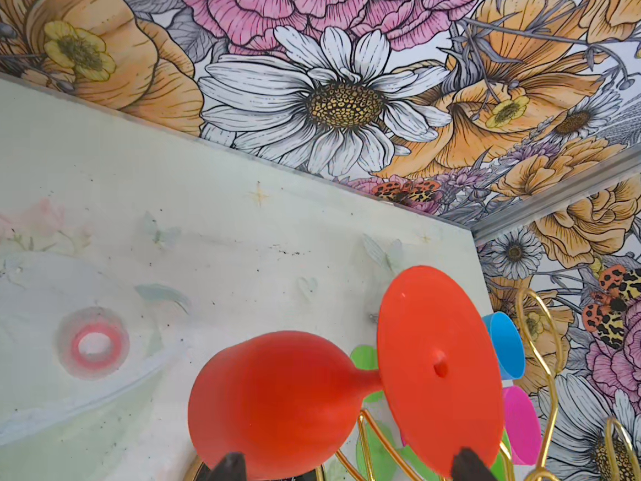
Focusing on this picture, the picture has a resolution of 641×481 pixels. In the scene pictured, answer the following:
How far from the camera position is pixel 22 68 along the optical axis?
409 mm

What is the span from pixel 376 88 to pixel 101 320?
1.277 ft

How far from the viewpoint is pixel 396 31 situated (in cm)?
41.3

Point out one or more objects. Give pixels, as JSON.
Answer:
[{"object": "pink ring", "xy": [93, 345]}]

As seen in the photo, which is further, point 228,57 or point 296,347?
point 228,57

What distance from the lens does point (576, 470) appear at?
2.281ft

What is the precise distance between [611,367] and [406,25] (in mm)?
713

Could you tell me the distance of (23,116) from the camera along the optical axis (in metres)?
0.39

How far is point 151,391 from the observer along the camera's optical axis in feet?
1.16

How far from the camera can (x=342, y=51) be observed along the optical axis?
42.8 cm

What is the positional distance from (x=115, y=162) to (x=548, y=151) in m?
0.68

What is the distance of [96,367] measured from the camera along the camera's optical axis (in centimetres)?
33.7

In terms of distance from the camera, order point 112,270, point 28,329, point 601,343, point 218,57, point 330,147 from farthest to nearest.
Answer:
point 601,343
point 330,147
point 218,57
point 112,270
point 28,329

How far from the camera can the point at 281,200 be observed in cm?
54.2

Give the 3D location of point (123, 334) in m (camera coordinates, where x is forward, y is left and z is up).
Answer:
(0.359, 0.182, -0.083)

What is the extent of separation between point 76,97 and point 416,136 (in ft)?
1.42

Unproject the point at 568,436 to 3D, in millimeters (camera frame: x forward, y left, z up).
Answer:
(716, -520, -382)

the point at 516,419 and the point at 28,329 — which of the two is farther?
the point at 516,419
